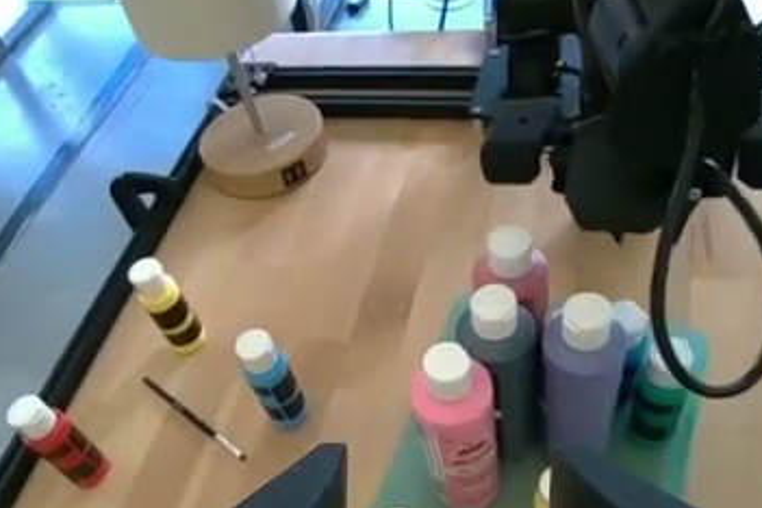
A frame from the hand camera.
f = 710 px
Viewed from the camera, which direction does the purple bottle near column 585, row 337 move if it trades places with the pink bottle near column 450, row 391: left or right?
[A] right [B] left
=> B
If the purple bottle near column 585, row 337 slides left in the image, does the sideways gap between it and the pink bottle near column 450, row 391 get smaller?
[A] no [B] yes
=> B
